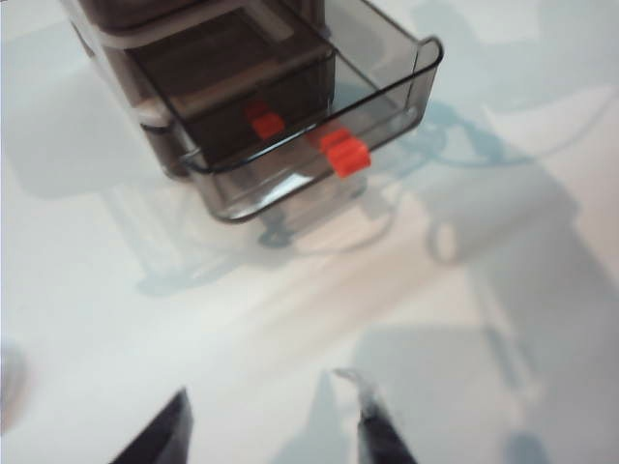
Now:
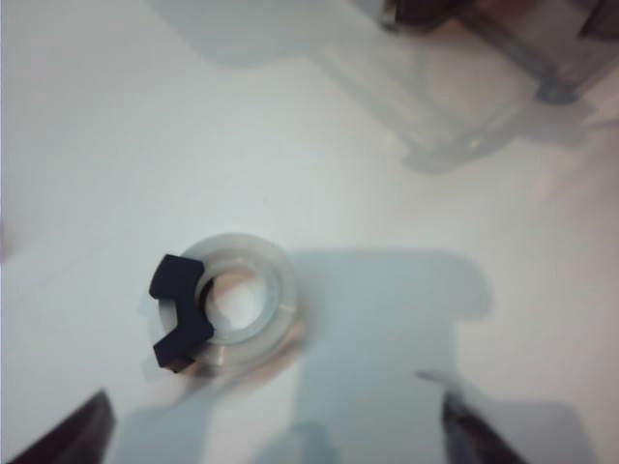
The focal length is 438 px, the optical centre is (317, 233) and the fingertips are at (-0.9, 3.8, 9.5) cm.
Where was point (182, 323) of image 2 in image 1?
out of view
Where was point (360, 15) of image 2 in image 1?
[154, 162]
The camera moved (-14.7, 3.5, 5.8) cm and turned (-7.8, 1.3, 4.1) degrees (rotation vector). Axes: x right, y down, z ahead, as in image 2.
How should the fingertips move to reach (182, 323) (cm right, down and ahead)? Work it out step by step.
Match in image 1: out of view, so can't triangulate
Estimated depth ≈ 15.2 cm
Right of the camera = (x - centre x) · depth / focal length = (182 - 317) · 15.2 / 438 = -4.7 cm
Down from the camera = (y - centre y) · depth / focal length = (323 - 233) · 15.2 / 438 = 3.1 cm
Offset = (right, down, depth) - fingertips = (-4.7, 3.1, 15.2) - (-0.9, 3.8, 9.5) = (-3.8, -0.7, 5.7) cm
Is that point where the fingertips would close? no
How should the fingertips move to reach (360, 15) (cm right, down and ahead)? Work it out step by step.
Match in image 1: (154, 162)
Lens distortion: small
With the camera's turn undone = (154, 162) rotated by (7.8, -1.3, -4.1) degrees = (130, 111)
Disparity in x = 130 - 360 = -230 px
Pixels from centre = 130 - 317 = -187 px
Depth = (focal length · move right - pixels from centre · move ahead) / disparity = (438 · (-14.7) - (-187) · 5.8) / (-230) = (-6438.6 - (-1084.6)) / (-230) = -5354 / (-230) = 23.3 cm
Right of the camera = (x - centre x) · depth / focal length = (360 - 317) · 23.3 / 438 = 2.3 cm
Down from the camera = (y - centre y) · depth / focal length = (15 - 233) · 23.3 / 438 = -11.6 cm
Offset = (right, down, depth) - fingertips = (2.3, -11.6, 23.3) - (-0.9, 3.8, 9.5) = (3.2, -15.4, 13.8) cm
Is that point where the fingertips would close? no
